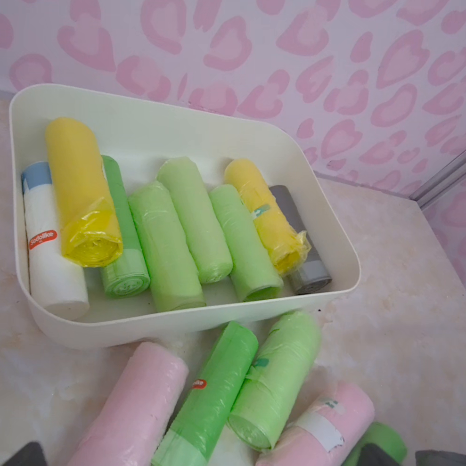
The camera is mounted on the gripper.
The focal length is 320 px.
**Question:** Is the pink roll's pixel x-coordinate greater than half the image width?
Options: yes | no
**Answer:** no

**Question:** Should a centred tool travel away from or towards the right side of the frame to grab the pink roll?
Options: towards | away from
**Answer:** away from

